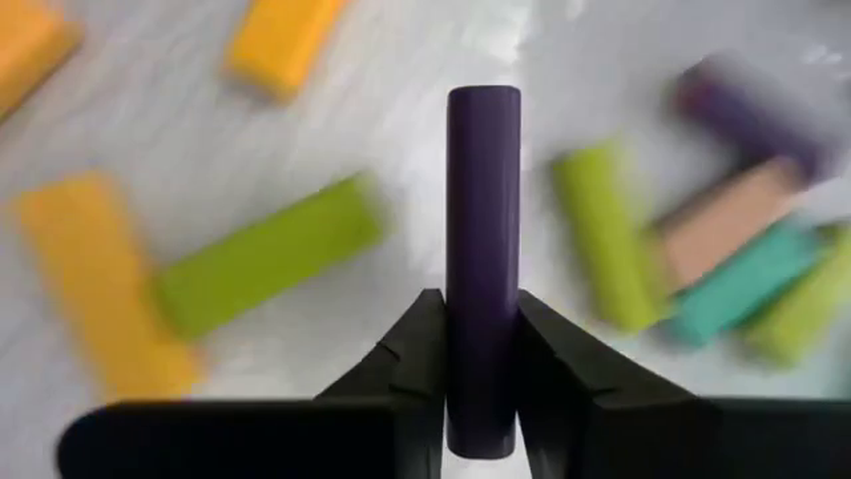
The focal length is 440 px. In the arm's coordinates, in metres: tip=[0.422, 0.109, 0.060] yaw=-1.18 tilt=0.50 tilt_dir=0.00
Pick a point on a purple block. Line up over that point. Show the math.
Purple block: pixel (482, 214)
Spot straight below the gripper: (466, 315)
Error right in the image ≈ -0.004 m
Error up in the image ≈ 0.021 m
Image right, in the arm's axes = (cos(yaw), sin(yaw)) = (cos(-1.18), sin(-1.18)) = (0.381, -0.925)
Image up, in the arm's axes = (-sin(yaw), cos(yaw)) = (0.925, 0.381)
Move = error right × image right + error up × image up = -0.004 × (0.381, -0.925) + 0.021 × (0.925, 0.381) = (0.018, 0.012) m
Goal = tip + move = (0.422, 0.109) + (0.018, 0.012) = (0.440, 0.121) m
Length of the move = √(0.018² + 0.012²) = 0.022 m
Lined up before moving (within 0.02 m)? 0.022 ≥ 0.02, so no
